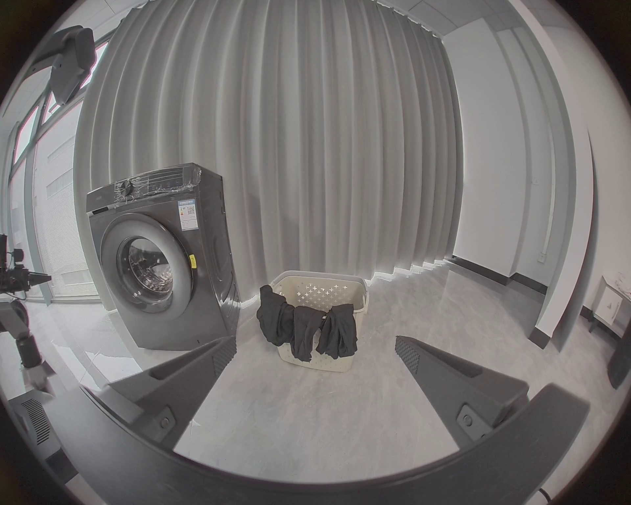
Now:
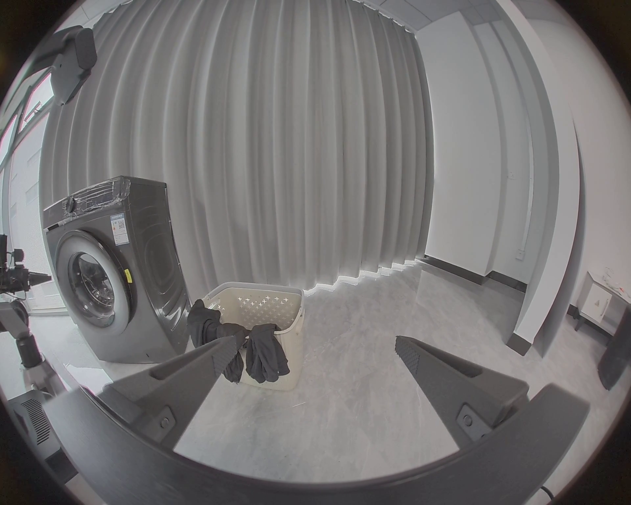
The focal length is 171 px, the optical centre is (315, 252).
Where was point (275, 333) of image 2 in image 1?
[354, 312]
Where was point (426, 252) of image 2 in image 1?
[454, 252]
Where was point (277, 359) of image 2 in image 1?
[353, 336]
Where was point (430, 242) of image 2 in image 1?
[458, 243]
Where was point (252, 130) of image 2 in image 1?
[305, 131]
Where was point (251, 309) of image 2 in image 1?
[308, 297]
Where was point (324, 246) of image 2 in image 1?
[365, 242]
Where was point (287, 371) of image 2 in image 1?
[355, 349]
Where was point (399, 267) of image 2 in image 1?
[429, 266]
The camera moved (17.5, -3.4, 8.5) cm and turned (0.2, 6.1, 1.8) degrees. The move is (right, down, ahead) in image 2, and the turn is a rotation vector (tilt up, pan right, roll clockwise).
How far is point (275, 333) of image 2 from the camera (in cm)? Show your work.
Match in image 1: (354, 312)
Lens distortion: too large to triangulate
Depth by eye: about 41.7 cm
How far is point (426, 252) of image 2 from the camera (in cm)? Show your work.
Match in image 1: (454, 252)
Lens distortion: too large to triangulate
Depth by eye: about 175.4 cm
